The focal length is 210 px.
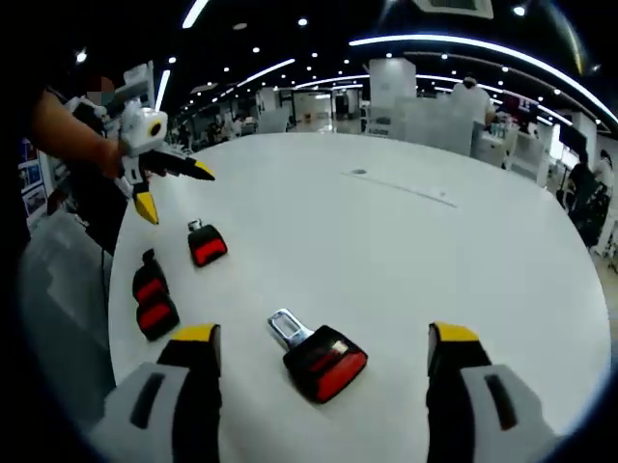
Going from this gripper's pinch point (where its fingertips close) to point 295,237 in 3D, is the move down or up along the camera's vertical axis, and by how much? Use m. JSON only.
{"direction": "up", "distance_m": 0.061}

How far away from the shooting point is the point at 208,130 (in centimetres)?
470.7

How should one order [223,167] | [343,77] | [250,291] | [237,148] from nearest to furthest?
1. [250,291]
2. [223,167]
3. [237,148]
4. [343,77]

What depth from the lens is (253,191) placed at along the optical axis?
448mm

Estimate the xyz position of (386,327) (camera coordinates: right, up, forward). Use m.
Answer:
(0.063, -0.081, 0.163)

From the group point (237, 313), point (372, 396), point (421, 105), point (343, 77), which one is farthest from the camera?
point (343, 77)

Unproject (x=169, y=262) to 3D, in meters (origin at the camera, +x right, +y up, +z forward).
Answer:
(-0.229, -0.040, 0.259)

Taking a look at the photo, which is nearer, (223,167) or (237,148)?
(223,167)

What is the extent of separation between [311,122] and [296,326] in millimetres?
6316

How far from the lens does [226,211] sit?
0.38 m

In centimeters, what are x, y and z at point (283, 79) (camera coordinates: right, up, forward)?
(-100.0, 488.4, 488.8)

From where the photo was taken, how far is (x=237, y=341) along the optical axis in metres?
0.16

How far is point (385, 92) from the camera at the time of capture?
144.98 inches

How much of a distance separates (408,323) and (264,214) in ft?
0.93

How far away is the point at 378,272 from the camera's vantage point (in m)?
0.22

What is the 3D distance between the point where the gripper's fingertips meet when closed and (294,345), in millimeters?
39

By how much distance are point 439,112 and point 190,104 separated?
661.9cm

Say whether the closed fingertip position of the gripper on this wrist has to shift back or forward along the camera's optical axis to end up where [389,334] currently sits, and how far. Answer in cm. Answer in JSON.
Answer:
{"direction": "forward", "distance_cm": 3.1}

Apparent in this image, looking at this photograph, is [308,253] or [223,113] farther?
[223,113]

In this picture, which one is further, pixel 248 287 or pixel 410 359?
pixel 248 287

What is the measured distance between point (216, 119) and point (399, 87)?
5.07 metres

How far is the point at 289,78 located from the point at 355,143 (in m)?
6.13

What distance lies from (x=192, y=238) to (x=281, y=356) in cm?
20.6

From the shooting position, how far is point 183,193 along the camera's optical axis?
526mm

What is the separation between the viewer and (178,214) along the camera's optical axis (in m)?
0.40

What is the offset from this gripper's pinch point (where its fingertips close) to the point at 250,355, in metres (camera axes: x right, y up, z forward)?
(-0.060, -0.041, 0.024)

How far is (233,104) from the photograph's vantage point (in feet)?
16.33
